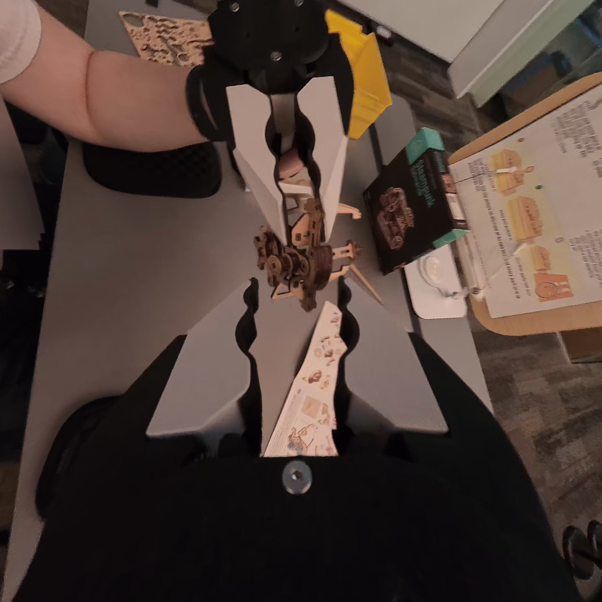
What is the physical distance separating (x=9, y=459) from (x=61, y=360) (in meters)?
0.24

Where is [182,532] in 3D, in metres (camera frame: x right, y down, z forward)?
(-0.020, 0.039, 0.043)

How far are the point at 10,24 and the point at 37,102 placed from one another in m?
0.07

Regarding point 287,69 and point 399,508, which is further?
point 287,69

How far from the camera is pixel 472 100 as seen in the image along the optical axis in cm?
282.9

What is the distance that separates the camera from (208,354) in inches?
3.30

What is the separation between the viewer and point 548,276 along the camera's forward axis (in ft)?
1.18

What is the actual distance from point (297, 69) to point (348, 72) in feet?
0.11

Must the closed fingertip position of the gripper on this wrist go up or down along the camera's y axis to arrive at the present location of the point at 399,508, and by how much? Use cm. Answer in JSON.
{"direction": "down", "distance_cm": 5.1}

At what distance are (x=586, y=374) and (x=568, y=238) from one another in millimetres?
2791

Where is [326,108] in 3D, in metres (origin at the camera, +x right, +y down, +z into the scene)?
(0.016, -0.119, 0.156)

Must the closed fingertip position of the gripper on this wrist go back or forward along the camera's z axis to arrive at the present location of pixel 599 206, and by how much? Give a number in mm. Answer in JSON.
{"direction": "forward", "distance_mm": 174}

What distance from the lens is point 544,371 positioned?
1893 millimetres

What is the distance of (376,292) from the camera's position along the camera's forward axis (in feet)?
1.66

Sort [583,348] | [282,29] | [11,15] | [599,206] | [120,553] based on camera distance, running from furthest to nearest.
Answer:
1. [583,348]
2. [599,206]
3. [11,15]
4. [282,29]
5. [120,553]

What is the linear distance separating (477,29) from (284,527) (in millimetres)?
3997

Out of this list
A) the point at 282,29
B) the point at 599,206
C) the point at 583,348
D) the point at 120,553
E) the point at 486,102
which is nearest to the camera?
the point at 120,553

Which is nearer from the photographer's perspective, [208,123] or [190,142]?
[208,123]

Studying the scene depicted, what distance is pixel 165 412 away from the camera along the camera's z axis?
6.6 centimetres

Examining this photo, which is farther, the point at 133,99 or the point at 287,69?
the point at 133,99

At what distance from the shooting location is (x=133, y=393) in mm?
71

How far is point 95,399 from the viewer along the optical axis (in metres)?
0.29

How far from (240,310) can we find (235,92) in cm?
14.0

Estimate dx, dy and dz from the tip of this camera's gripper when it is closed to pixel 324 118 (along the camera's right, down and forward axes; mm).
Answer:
(16, -99, 2)

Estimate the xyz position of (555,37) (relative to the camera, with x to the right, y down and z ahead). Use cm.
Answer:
(246.8, -255.0, 244.7)

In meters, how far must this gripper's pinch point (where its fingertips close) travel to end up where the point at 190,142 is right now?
0.30

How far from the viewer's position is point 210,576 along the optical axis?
0.04 m
